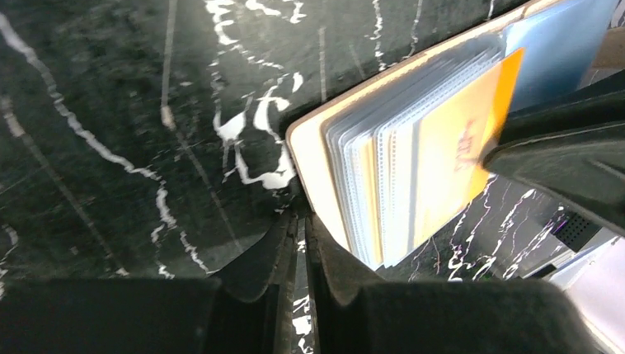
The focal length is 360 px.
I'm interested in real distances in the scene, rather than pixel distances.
**Question:** what is distance between the spot at [112, 267] and the spot at [401, 208]
**Answer:** Approx. 11.0 cm

**Question:** Pick the nearer of the spot at [465, 156] and the spot at [284, 26].
**Answer:** The spot at [284, 26]

**Question:** How far from the spot at [221, 62] is the spot at [284, 26]?
**Answer:** Approx. 2.0 cm

**Question:** depth of the spot at [112, 267]
**Answer:** Approx. 12.0 cm

